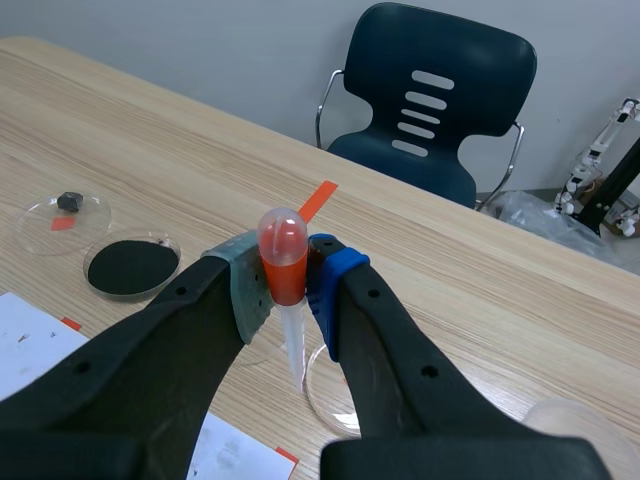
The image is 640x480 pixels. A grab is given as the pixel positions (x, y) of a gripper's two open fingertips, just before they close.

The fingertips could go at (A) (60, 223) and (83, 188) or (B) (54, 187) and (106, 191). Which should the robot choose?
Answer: A

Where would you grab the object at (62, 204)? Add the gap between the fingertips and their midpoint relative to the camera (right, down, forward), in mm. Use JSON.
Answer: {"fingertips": [[44, 205], [99, 206]], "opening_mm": 57, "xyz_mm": [-280, -36, 428]}

